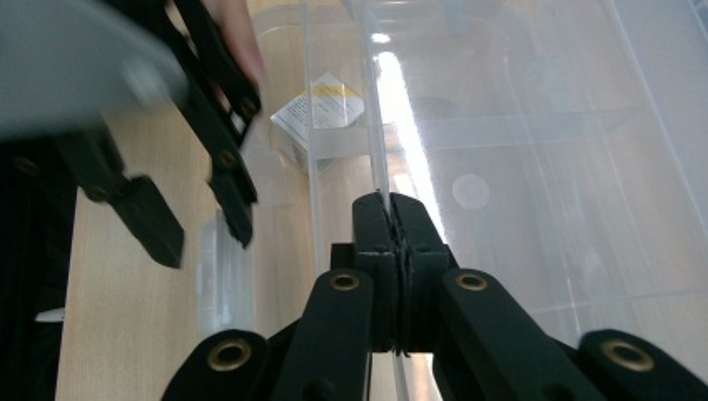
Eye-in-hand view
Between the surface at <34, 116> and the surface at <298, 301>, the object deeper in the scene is the surface at <298, 301>.
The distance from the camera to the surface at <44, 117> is 2.6 in.
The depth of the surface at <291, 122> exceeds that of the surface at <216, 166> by 4.7 in.
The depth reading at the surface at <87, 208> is 11.2 in.
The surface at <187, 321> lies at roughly 10.3 in from the camera.
